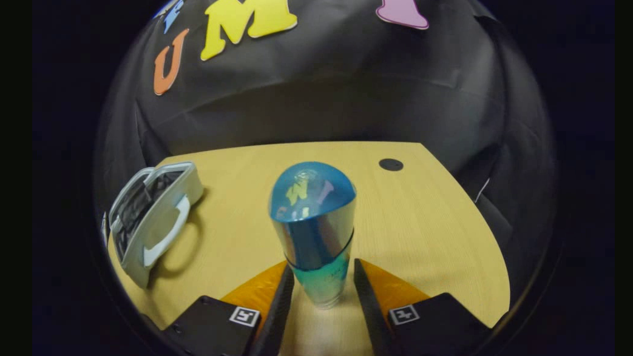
What distance separates the teal bottle near 314,229 from the camera, in millimeters? Answer in JSON. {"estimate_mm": 72}
Guess how far the spot at 201,187 is from the lens. (Unit: millimeters) Answer in JSON. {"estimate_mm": 308}
How far is it from the teal bottle near 314,229 over to the spot at 483,130, in millimeters? Answer in JSON. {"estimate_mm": 640}
What's the range from the camera to the spot at 320,141, in millimeters? Answer in JSON. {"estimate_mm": 526}
Identify the one closer to the camera: the spot at 322,34 or the spot at 483,130. Answer in JSON. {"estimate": "spot at 322,34"}
Taking depth into account, what's the distance between the spot at 322,34 and the spot at 201,157, in millimeters? Answer in JSON. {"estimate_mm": 531}
